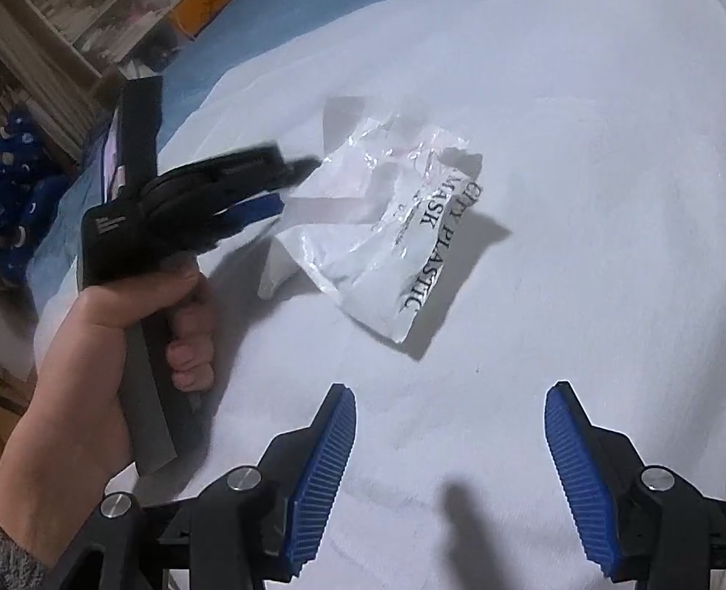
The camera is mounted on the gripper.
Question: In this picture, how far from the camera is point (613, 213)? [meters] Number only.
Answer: 0.183

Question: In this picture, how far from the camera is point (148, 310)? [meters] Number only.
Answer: 0.226

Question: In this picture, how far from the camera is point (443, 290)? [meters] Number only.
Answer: 0.208

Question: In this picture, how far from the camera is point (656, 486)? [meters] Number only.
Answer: 0.065

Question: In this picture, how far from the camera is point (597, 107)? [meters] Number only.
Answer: 0.216

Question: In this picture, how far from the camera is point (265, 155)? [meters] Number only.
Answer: 0.238

